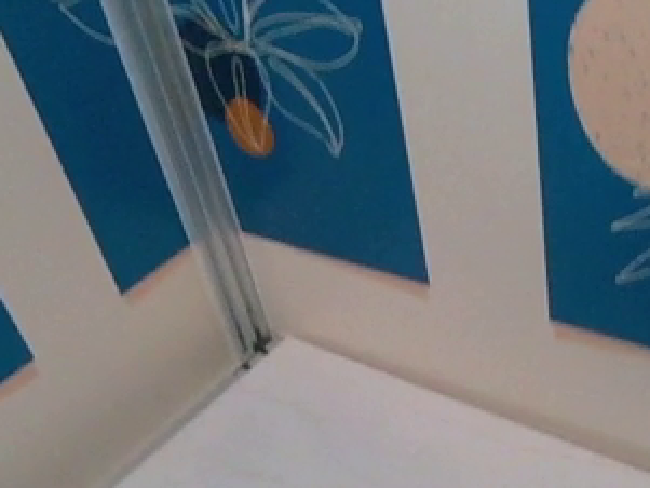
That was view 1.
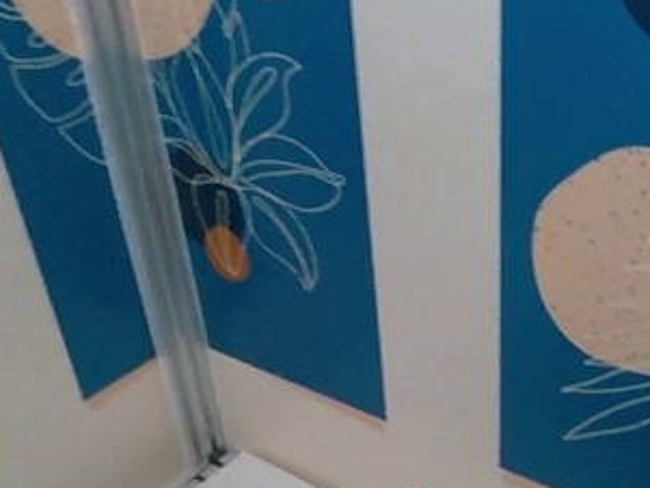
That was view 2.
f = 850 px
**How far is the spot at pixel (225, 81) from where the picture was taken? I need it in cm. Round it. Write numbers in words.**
Seventy-six centimetres

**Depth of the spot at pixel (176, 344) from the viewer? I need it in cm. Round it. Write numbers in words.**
Ninety-five centimetres

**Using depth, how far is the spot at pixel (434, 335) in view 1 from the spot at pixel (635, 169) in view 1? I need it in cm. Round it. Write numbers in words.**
Thirty centimetres

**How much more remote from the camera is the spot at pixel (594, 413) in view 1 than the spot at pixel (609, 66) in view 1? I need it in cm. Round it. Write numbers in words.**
Seventeen centimetres

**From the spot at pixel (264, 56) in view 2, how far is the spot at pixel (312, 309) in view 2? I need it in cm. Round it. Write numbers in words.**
Twenty-three centimetres

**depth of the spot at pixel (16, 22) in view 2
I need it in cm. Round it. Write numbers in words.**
Seventy-six centimetres

